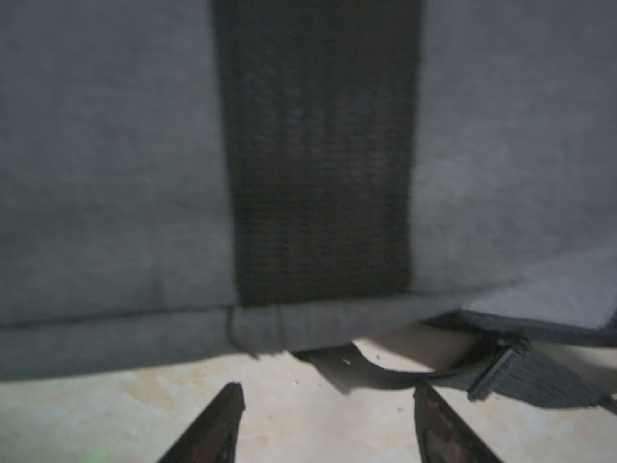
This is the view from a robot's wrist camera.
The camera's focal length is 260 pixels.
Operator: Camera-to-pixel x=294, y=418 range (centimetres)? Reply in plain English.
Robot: Roughly 13.8 centimetres from the viewpoint.
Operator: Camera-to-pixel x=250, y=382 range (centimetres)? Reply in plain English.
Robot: Roughly 13.0 centimetres from the viewpoint.
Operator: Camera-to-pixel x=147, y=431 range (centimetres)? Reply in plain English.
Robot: Roughly 13.3 centimetres from the viewpoint.
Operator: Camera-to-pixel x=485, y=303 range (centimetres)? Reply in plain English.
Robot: Roughly 12.5 centimetres from the viewpoint.
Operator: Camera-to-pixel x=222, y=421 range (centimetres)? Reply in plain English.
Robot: Roughly 7.5 centimetres from the viewpoint.
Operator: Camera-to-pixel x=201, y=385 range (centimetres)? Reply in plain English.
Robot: Roughly 12.9 centimetres from the viewpoint.
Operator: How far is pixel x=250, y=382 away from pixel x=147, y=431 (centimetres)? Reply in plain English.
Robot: ~5.9 centimetres
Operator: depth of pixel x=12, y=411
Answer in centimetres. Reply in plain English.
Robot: Its depth is about 12.5 centimetres.
